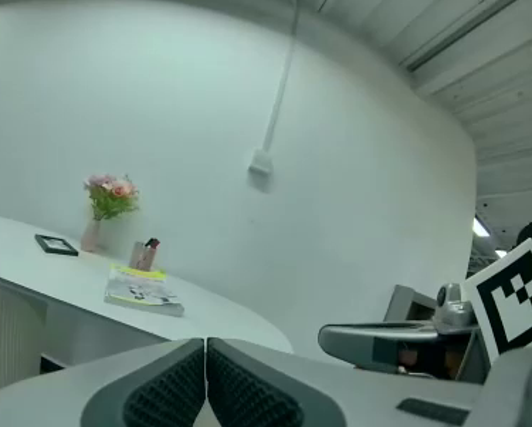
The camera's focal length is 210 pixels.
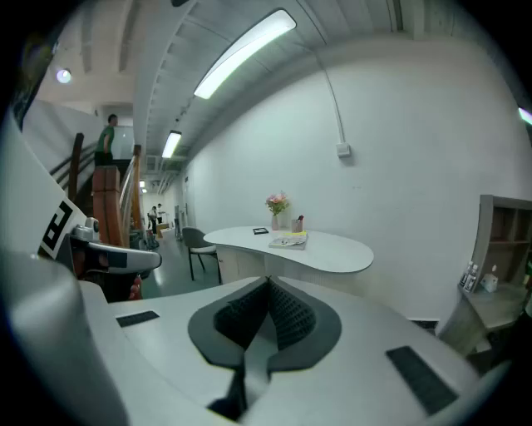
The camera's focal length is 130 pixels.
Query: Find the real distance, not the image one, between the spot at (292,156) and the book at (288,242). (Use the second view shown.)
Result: Estimated: 76.0 centimeters.
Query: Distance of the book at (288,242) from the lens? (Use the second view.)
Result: Roughly 69.7 centimeters from the viewpoint.
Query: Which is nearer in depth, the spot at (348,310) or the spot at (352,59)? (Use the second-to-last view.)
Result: The spot at (348,310) is nearer.
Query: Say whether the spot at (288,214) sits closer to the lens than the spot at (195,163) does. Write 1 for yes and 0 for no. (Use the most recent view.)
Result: 1
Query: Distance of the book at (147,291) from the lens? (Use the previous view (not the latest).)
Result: About 47.3 centimeters from the camera.
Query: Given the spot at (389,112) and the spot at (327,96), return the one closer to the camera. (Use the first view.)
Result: The spot at (327,96) is nearer.
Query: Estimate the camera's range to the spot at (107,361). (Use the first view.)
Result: Depth: 5.7 centimeters.
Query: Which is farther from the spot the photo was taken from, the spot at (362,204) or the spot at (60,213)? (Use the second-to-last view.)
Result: I think the spot at (362,204).
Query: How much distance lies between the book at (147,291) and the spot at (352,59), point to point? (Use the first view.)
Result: 176.7 centimeters
